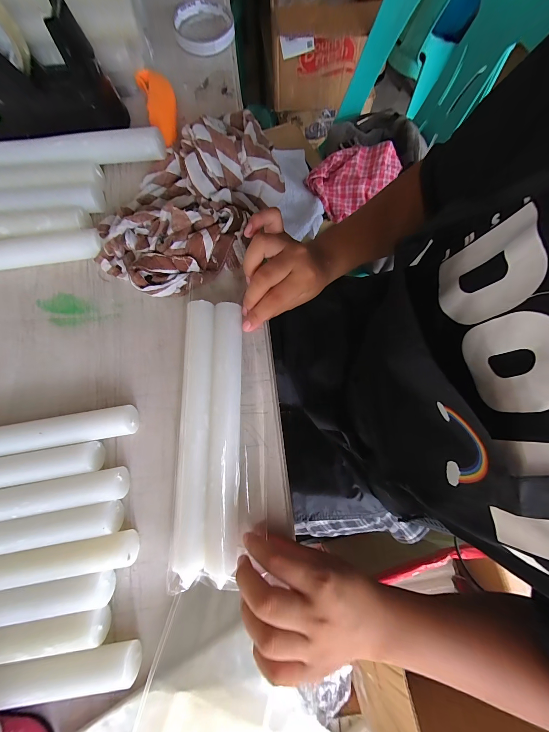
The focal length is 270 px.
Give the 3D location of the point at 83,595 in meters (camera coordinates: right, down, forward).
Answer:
(-0.170, 0.203, 0.243)

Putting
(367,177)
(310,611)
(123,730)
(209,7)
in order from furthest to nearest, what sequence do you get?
(367,177) → (209,7) → (123,730) → (310,611)

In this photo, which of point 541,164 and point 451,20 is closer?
point 541,164

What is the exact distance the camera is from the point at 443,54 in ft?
2.530

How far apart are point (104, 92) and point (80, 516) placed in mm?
447

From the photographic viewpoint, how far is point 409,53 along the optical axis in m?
0.767

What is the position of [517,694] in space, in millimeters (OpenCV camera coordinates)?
(193, 261, 218)

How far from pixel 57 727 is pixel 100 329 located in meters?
0.373

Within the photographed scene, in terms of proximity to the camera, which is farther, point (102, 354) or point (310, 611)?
point (102, 354)

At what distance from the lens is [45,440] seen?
26.3 centimetres

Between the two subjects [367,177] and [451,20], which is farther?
[451,20]

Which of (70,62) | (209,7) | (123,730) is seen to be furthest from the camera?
(209,7)

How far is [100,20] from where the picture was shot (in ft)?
0.913

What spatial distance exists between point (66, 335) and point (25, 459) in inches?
5.20

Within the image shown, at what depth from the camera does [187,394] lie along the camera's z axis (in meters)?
0.263

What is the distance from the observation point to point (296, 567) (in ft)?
0.686

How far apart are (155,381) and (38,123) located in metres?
0.325

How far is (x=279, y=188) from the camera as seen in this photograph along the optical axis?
320 millimetres

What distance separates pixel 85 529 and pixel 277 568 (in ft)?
0.597

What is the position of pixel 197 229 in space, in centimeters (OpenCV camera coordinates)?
(-8.4, -14.8, 29.8)

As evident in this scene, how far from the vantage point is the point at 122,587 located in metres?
0.263

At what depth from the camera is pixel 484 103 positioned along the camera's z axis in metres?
0.246

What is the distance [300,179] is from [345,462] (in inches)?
22.79
